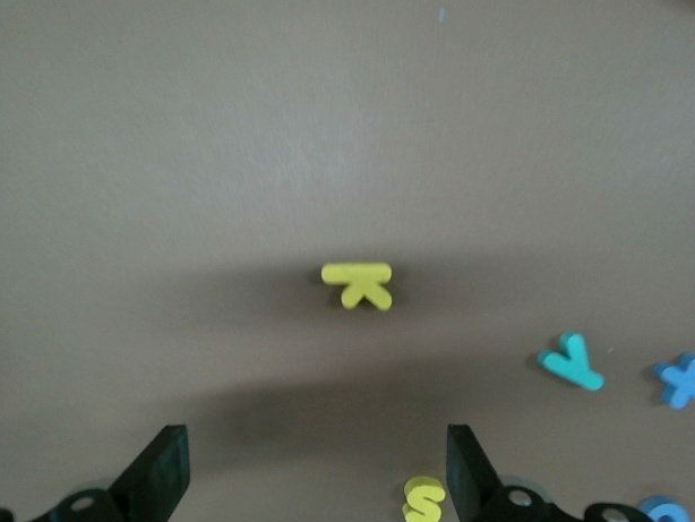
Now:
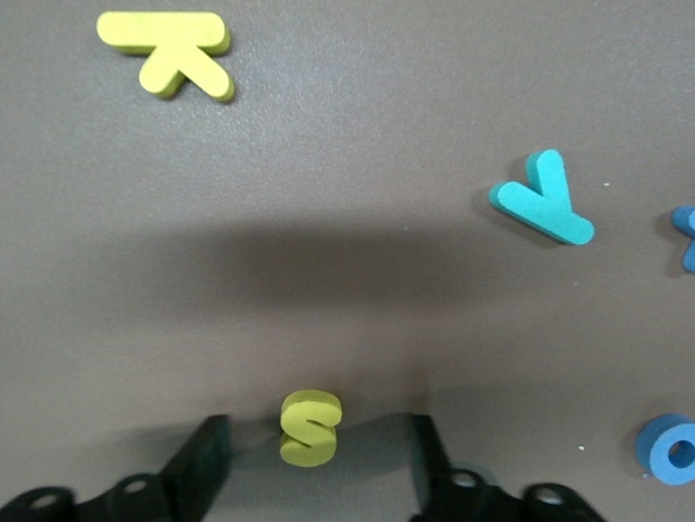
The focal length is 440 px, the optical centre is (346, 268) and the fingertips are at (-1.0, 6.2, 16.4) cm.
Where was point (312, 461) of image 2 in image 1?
out of view
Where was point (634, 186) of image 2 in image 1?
[627, 351]
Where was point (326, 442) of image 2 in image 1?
[434, 512]
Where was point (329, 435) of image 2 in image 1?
[437, 507]
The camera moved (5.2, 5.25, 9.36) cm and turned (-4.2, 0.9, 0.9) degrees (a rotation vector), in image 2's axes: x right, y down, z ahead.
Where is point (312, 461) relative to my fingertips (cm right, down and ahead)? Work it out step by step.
Same point in image 1: out of view, so can't triangulate
Estimated depth ≈ 14.6 cm
Right of the camera = (x - centre x) × depth / focal length = (312 - 346) × 14.6 / 440 = -1.1 cm
Down from the camera = (y - centre y) × depth / focal length = (461 - 268) × 14.6 / 440 = 6.4 cm
Offset = (right, down, depth) - fingertips = (-1.1, 6.4, 14.6) - (-1.0, 6.2, 16.4) = (-0.1, 0.2, -1.8) cm
Would closing now pinch that exact spot? yes
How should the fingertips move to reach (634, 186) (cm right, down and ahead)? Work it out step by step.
Same point in image 1: (627, 351)
Lens distortion: small
Without the rotation = (627, 351) rotated by (4.2, -0.9, -0.9) degrees = (615, 313)
Disparity in y = 313 - 186 = 127 px
Pixels from centre = 313 - 268 = 45 px
Depth = (focal length × move down - pixels from centre × move ahead) / disparity = (440 × 5.25 - 45 × 9.36) / 127 = (2310 - 421.2) / 127 = 1888.8 / 127 = 14.9 cm
Right of the camera = (x - centre x) × depth / focal length = (634 - 346) × 14.9 / 440 = 9.8 cm
Down from the camera = (y - centre y) × depth / focal length = (186 - 268) × 14.9 / 440 = -2.8 cm
Offset = (right, down, depth) - fingertips = (9.8, -2.8, 14.9) - (-1.0, 6.2, 16.4) = (10.8, -9.0, -1.5) cm
Would closing now pinch that exact spot? no
